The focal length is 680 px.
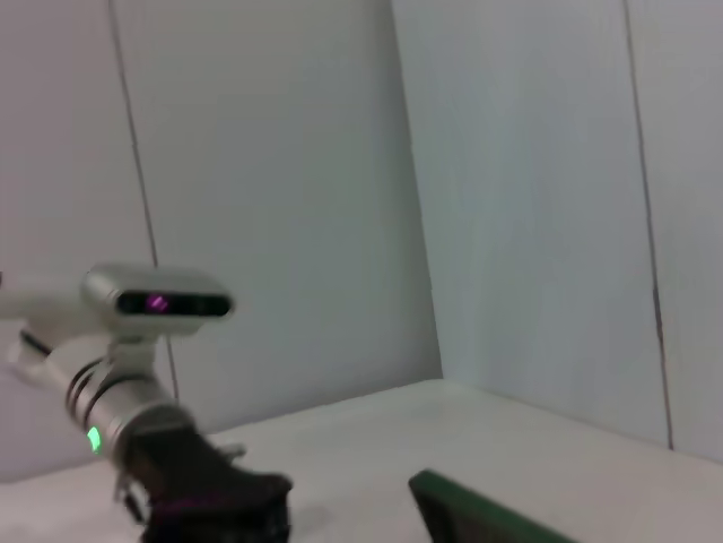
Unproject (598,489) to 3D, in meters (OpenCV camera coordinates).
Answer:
(0.198, 0.186, 0.596)

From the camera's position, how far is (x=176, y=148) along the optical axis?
0.793 meters

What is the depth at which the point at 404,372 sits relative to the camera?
100.7 centimetres

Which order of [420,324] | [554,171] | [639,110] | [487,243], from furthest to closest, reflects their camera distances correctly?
[420,324] > [487,243] > [554,171] > [639,110]

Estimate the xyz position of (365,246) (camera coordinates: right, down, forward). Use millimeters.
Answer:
(-5, -38, 949)

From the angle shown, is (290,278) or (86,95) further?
(290,278)

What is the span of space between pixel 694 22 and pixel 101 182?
59.7 cm

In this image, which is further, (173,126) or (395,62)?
(395,62)

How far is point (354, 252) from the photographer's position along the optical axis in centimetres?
94.0

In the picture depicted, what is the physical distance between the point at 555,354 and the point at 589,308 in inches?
3.41

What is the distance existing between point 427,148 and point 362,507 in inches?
19.16

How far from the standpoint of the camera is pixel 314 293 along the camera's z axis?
0.912 meters

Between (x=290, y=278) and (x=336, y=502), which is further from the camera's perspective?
(x=290, y=278)

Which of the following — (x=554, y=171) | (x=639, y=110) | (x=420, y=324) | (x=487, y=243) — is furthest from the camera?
(x=420, y=324)

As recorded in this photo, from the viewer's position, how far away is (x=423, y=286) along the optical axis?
1005 mm

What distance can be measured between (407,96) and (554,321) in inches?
14.25

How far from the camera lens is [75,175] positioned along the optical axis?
2.434 ft

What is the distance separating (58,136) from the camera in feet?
2.394

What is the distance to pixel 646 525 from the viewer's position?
1.727 feet

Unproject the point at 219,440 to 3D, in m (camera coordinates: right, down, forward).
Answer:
(-0.178, 0.200, 0.820)

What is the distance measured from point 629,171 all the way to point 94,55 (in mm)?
560

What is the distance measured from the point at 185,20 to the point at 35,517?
1.772ft

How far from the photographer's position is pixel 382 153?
939 millimetres
